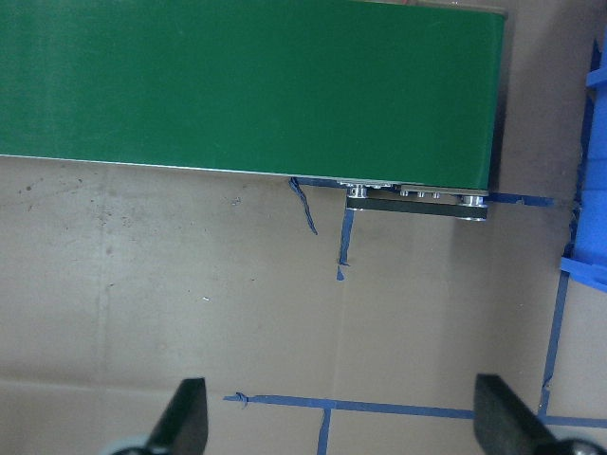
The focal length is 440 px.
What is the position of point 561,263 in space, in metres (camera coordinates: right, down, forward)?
(0.271, 0.039, 0.467)

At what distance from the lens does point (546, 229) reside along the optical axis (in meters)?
0.465

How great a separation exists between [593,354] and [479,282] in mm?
153

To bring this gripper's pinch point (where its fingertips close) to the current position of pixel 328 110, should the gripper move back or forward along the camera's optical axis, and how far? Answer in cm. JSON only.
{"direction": "forward", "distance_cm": 21.9}

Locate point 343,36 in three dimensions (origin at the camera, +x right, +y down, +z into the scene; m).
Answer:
(0.032, -0.162, 0.373)

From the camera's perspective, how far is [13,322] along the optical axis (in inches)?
18.21

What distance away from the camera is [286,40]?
37.3 cm

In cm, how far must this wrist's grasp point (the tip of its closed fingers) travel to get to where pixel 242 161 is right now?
25.6

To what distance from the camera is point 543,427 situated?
110 millimetres

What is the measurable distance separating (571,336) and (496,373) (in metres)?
0.091

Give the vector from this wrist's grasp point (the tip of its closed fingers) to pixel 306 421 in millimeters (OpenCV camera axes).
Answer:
(-10, 153, 320)

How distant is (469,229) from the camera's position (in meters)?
0.463

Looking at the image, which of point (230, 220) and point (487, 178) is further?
point (230, 220)

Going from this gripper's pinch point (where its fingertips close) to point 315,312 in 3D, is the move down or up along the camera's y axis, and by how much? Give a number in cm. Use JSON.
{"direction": "down", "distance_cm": 3.2}

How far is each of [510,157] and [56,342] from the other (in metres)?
0.514

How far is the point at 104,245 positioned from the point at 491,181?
40.7 centimetres

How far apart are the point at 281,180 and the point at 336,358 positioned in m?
0.199

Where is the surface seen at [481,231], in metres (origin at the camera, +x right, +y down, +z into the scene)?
(0.185, 0.004, 0.464)

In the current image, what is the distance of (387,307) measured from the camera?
47.0 centimetres

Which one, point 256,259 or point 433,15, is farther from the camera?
point 256,259

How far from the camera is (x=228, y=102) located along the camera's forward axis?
376 mm

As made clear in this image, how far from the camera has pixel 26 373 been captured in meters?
0.468

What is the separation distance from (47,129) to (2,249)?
0.538 feet

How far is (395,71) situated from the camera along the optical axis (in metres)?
0.377

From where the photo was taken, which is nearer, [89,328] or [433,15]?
[433,15]
